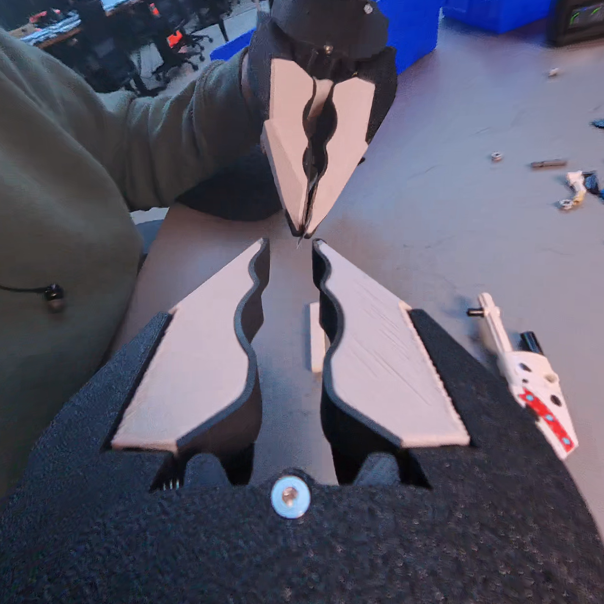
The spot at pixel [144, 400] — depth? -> 7.1 centimetres
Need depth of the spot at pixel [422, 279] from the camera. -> 24.4 centimetres
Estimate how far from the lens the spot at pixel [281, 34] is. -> 18.8 centimetres
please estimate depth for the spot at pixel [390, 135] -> 38.2 centimetres
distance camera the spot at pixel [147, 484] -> 5.9 centimetres
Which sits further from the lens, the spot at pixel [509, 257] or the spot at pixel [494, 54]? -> the spot at pixel [494, 54]
